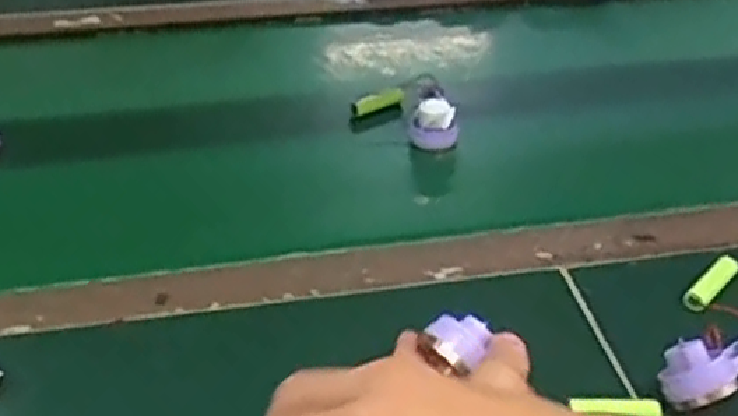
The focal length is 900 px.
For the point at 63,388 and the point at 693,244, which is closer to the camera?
the point at 63,388

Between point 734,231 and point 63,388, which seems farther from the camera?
point 734,231

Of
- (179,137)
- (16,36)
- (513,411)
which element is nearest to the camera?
(513,411)

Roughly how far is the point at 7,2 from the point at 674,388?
3.006 feet

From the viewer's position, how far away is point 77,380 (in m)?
0.549

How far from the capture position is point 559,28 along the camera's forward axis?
3.082 feet

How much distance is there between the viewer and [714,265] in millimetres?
589

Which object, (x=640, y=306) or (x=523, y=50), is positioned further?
(x=523, y=50)

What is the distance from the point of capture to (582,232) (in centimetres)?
63.6

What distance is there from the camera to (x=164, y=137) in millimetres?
757

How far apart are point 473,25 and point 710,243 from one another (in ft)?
1.329

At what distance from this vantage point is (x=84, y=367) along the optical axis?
550 mm

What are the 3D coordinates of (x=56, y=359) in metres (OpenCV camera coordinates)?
(-0.190, 0.092, 0.547)

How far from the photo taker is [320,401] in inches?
13.10

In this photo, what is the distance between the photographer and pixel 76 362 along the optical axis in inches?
21.61

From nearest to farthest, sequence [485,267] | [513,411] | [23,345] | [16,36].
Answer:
[513,411] → [23,345] → [485,267] → [16,36]

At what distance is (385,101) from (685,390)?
394 mm

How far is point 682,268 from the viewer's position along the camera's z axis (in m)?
0.604

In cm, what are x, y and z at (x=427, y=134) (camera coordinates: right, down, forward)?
(4.7, -6.0, 73.2)

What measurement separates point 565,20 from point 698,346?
1.716 ft

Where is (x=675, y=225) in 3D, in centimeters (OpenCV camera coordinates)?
(22.1, 1.3, 64.7)

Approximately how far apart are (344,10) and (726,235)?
484 millimetres

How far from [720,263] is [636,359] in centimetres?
11.0
